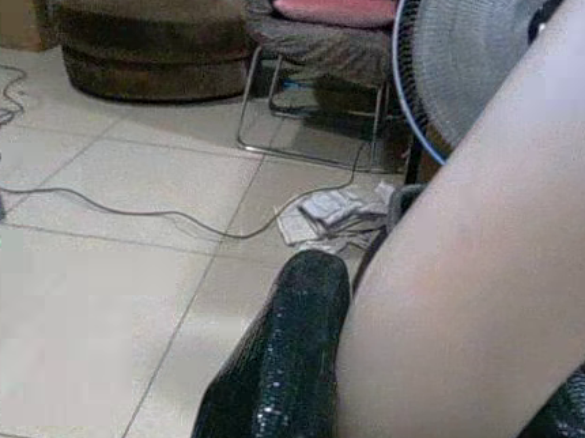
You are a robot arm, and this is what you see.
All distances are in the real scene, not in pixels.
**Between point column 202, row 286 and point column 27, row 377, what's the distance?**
~33.5 cm

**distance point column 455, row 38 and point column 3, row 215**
~107.4 cm

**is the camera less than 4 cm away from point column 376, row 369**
No

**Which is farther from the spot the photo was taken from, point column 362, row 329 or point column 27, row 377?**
Point column 27, row 377

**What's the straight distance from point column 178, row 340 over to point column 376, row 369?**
~99.4 cm

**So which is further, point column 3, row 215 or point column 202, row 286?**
Point column 3, row 215

